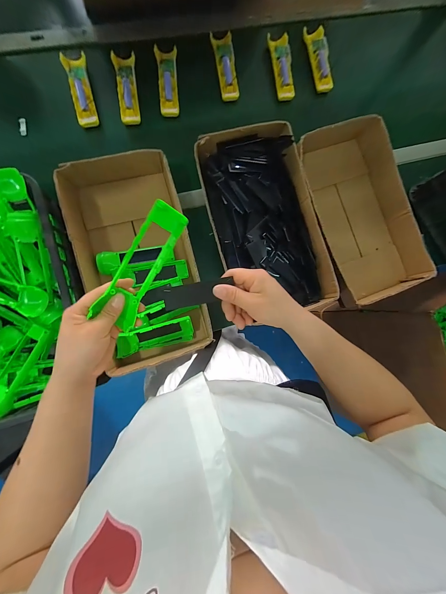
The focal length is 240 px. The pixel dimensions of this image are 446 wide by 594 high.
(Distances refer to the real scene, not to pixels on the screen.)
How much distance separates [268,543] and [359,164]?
782 mm

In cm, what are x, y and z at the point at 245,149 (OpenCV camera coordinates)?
(5.1, -33.3, 54.0)

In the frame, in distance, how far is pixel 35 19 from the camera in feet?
1.973

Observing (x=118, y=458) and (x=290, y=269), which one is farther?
(x=290, y=269)

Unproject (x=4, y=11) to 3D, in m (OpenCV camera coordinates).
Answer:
(-0.516, -0.672, 0.563)

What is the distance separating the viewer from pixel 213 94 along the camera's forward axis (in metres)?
0.625

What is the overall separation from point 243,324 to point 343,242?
0.485 metres

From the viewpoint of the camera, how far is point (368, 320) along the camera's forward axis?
82.1 cm

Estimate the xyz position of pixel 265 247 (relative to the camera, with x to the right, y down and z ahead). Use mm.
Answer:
(95, -112, 538)

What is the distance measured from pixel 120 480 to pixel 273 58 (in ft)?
3.071

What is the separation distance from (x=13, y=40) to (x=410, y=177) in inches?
43.27

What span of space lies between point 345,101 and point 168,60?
32.06 inches

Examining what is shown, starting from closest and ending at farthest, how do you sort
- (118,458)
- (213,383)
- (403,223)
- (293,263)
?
(118,458) < (213,383) < (293,263) < (403,223)

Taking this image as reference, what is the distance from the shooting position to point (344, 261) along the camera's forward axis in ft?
2.163

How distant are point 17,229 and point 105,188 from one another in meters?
0.187

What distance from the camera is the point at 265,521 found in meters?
0.166

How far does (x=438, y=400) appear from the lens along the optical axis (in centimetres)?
64.2

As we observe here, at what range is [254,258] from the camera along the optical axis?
52.3 centimetres

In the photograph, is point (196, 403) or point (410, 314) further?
point (410, 314)

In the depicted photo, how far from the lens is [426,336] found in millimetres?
629

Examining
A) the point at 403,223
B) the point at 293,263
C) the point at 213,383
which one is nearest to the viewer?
the point at 213,383

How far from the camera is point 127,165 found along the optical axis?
1.713 ft

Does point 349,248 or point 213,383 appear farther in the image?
point 349,248
